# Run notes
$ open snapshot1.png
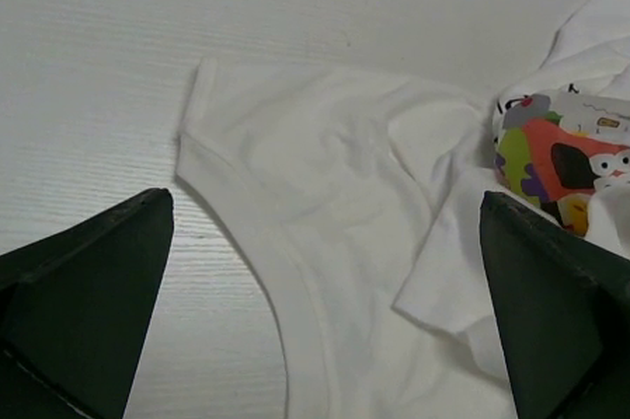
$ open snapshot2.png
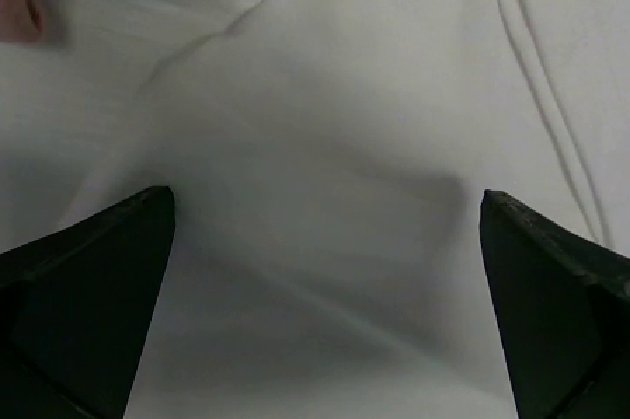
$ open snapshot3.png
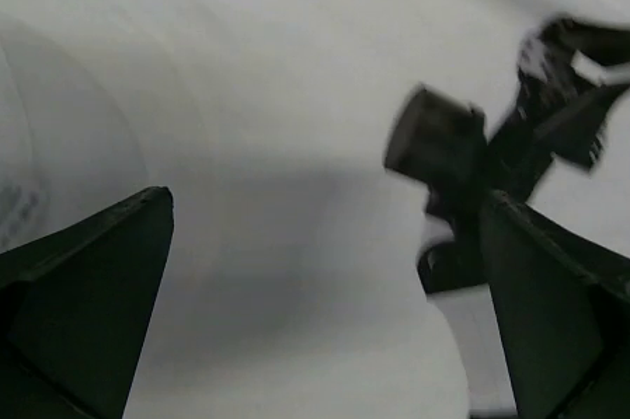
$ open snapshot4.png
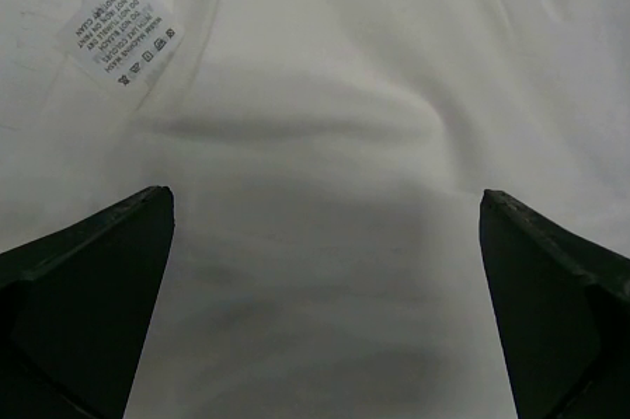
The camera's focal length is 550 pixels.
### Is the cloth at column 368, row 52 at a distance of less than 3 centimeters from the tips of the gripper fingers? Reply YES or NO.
NO

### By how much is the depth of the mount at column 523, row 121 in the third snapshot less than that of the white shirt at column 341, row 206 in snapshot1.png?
11.6 centimeters

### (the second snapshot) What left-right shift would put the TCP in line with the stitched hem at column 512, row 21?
5.4 centimeters right

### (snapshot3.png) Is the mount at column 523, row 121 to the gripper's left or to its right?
right

